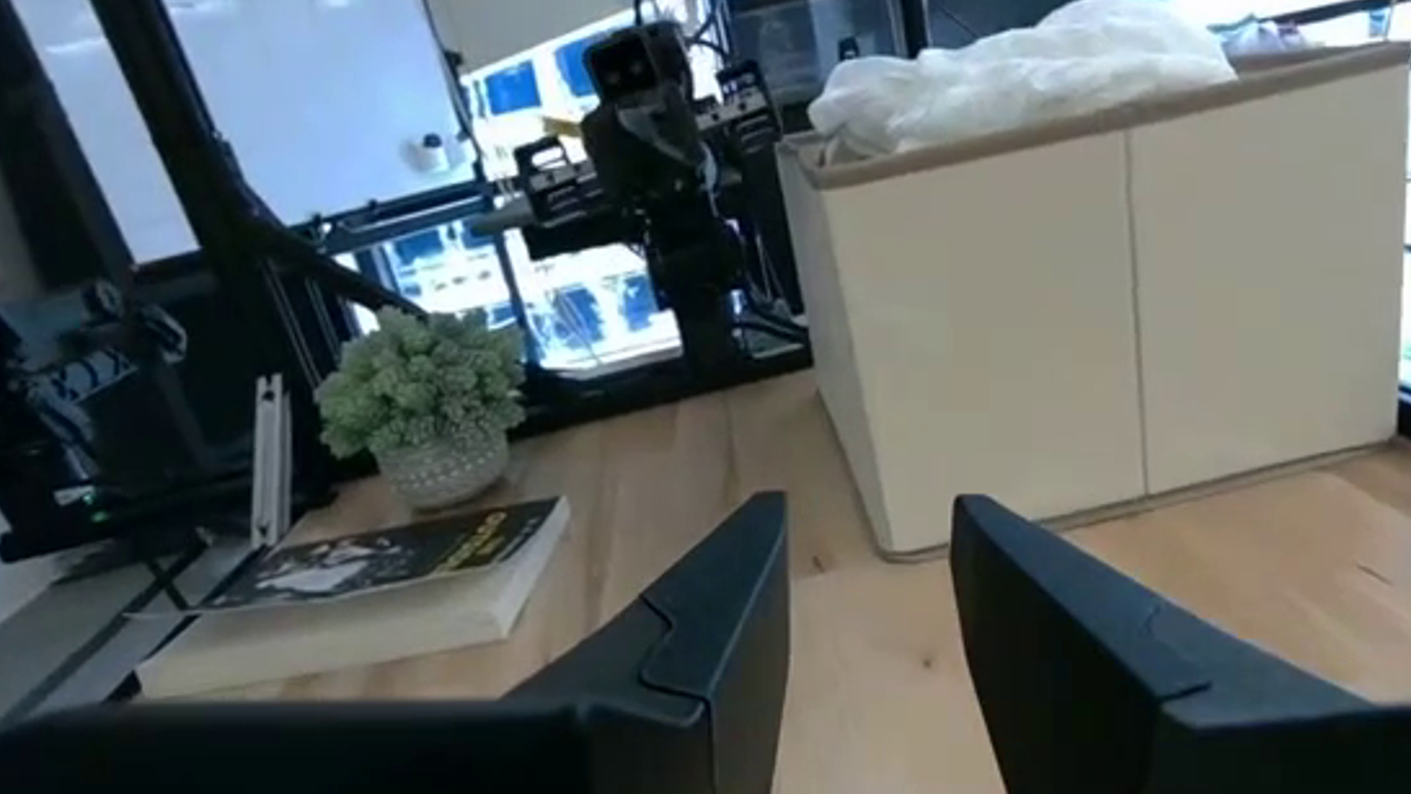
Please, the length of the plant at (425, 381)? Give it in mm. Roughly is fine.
Approximately 144 millimeters.
